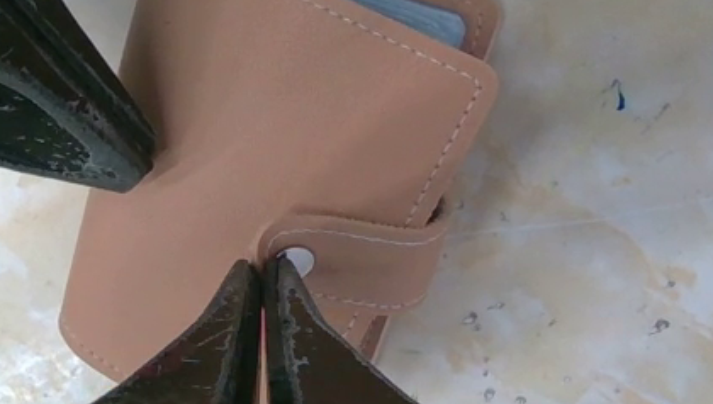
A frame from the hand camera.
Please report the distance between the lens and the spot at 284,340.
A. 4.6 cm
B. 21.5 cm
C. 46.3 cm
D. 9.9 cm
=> D
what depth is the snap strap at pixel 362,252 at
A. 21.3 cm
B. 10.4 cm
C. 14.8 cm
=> C
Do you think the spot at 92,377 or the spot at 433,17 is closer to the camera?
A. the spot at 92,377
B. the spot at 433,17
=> B
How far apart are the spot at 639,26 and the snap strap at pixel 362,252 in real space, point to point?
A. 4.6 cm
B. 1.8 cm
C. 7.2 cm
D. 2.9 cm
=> C
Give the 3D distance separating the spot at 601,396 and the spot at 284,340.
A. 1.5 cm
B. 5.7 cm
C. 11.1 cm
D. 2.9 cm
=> C
